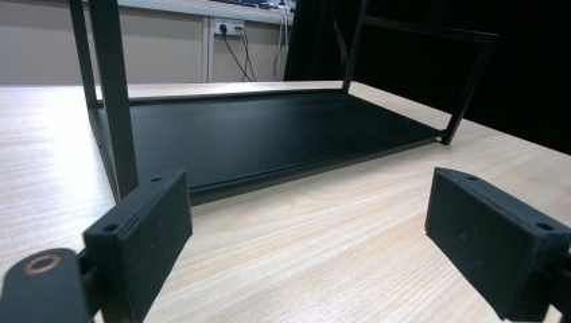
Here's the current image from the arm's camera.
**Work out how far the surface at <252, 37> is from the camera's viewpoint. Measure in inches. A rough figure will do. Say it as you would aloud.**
Seventy-three inches.

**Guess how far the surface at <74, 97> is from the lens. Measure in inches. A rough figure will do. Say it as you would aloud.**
Fifteen inches.

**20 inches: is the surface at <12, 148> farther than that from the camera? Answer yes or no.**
No.

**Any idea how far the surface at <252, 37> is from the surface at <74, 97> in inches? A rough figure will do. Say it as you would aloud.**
Sixty-five inches.

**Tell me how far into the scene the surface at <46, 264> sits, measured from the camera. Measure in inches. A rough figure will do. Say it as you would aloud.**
Two inches.

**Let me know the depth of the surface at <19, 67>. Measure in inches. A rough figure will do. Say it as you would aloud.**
Fifty inches.

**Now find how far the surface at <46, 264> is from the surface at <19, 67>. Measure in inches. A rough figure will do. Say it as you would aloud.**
Sixty-seven inches.

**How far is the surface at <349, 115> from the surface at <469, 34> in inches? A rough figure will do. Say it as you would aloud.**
Seven inches.

